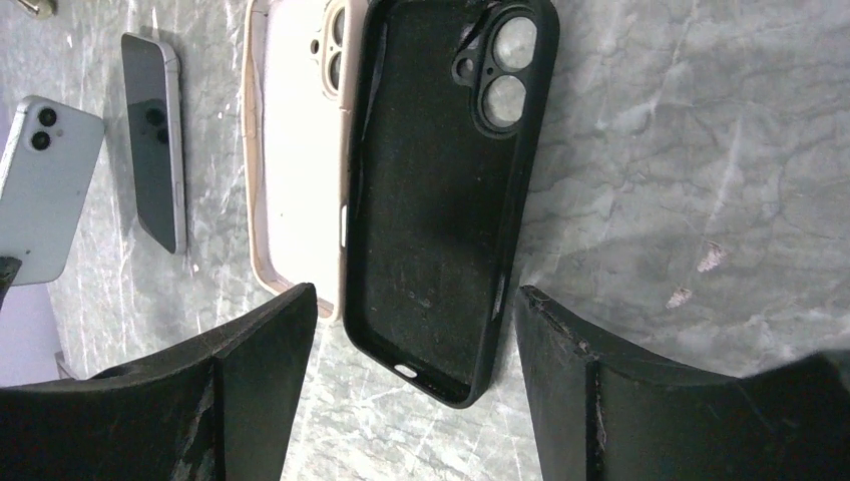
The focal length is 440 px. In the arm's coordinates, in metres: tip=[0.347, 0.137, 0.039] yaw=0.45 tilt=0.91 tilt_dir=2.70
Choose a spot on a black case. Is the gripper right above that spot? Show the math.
Black case: at (441, 165)
Where the gripper would land: (456, 277)
Error right in the picture ≈ -0.007 m
Error up in the picture ≈ 0.041 m
Picture right, in the arm's axes = (cos(yaw), sin(yaw)) = (cos(0.45), sin(0.45)) = (0.900, 0.435)
Picture up, in the arm's axes = (-sin(yaw), cos(yaw)) = (-0.435, 0.900)
Move = error right · picture right + error up · picture up = -0.007 · (0.900, 0.435) + 0.041 · (-0.435, 0.900) = (-0.024, 0.034) m
Goal = tip + move = (0.347, 0.137) + (-0.024, 0.034) = (0.323, 0.171) m
Length of the move = √((-0.024)² + 0.034²) = 0.042 m
Lined up (within 0.02 m)? 0.042 ≥ 0.02, so no
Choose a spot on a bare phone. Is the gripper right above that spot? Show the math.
Bare phone: at (51, 152)
Where the gripper would land: (456, 277)
Error right in the picture ≈ -0.346 m
Error up in the picture ≈ 0.044 m
Picture right, in the arm's axes = (cos(yaw), sin(yaw)) = (cos(0.45), sin(0.45)) = (0.900, 0.435)
Picture up, in the arm's axes = (-sin(yaw), cos(yaw)) = (-0.435, 0.900)
Move = error right · picture right + error up · picture up = -0.346 · (0.900, 0.435) + 0.044 · (-0.435, 0.900) = (-0.331, -0.111) m
Goal = tip + move = (0.347, 0.137) + (-0.331, -0.111) = (0.016, 0.026) m
Length of the move = √((-0.331)² + (-0.111)²) = 0.349 m
Lined up (within 0.02 m)? 0.349 ≥ 0.02, so no
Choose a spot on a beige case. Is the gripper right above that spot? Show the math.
Beige case: at (296, 112)
Where the gripper would land: (456, 277)
Error right in the picture ≈ -0.092 m
Error up in the picture ≈ 0.064 m
Picture right, in the arm's axes = (cos(yaw), sin(yaw)) = (cos(0.45), sin(0.45)) = (0.900, 0.435)
Picture up, in the arm's axes = (-sin(yaw), cos(yaw)) = (-0.435, 0.900)
Move = error right · picture right + error up · picture up = -0.092 · (0.900, 0.435) + 0.064 · (-0.435, 0.900) = (-0.111, 0.018) m
Goal = tip + move = (0.347, 0.137) + (-0.111, 0.018) = (0.236, 0.155) m
Length of the move = √((-0.111)² + 0.018²) = 0.112 m
Lined up (within 0.02 m)? 0.112 ≥ 0.02, so no
